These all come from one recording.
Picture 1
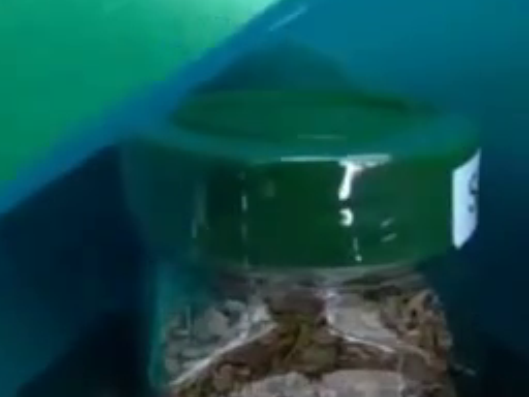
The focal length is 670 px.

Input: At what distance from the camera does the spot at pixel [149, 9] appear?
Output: 12.3 cm
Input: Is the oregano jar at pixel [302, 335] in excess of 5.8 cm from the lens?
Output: yes
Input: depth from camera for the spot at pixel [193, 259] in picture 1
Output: 7.7 cm
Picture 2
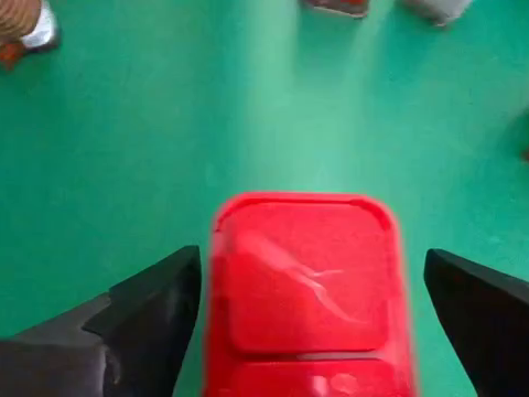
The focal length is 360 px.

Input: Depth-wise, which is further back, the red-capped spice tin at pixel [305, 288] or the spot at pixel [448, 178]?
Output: the spot at pixel [448, 178]
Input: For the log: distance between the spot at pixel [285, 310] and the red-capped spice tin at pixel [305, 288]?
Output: 0.7 cm
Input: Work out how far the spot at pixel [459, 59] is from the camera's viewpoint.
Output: 23.2 cm
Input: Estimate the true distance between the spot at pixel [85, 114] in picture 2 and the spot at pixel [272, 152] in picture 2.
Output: 10.4 cm
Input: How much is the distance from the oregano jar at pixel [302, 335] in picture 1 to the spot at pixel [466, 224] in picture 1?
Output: 2.3 cm
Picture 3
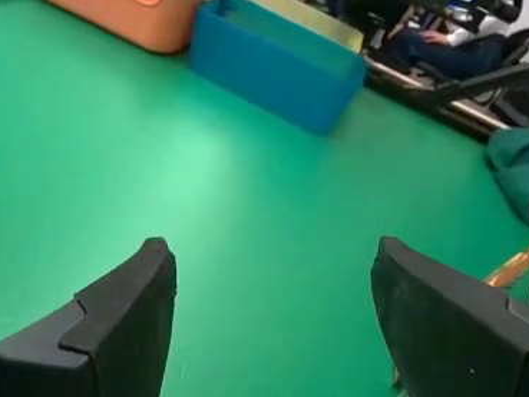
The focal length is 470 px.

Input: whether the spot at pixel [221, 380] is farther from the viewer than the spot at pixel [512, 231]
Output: no
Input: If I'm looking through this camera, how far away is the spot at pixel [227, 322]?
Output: 26.1 cm
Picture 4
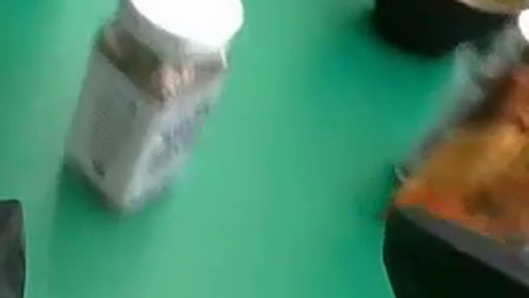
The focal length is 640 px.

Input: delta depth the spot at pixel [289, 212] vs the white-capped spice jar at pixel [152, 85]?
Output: 9.7 cm
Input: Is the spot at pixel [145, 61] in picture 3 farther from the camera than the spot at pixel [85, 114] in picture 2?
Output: yes
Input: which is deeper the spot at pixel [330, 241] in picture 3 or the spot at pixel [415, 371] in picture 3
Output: the spot at pixel [330, 241] in picture 3
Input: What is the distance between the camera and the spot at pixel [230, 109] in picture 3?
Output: 47.2 cm
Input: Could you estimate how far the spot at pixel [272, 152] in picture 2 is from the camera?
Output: 19.8 cm
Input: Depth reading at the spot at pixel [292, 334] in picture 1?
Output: 7.5 cm
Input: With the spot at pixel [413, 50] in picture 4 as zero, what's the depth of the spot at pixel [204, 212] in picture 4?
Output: -16.7 cm
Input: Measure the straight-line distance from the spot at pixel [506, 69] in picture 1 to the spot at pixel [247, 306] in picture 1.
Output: 8.4 cm
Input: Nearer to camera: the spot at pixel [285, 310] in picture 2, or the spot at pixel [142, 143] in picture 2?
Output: the spot at pixel [285, 310] in picture 2
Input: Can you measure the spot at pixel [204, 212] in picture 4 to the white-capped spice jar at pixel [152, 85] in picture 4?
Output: 9.4 cm
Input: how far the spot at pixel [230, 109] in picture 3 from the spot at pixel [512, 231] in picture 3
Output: 33.5 cm
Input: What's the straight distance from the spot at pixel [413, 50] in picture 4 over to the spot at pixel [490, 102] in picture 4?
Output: 19.4 cm
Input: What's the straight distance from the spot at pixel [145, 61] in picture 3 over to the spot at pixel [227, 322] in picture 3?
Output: 32.6 cm
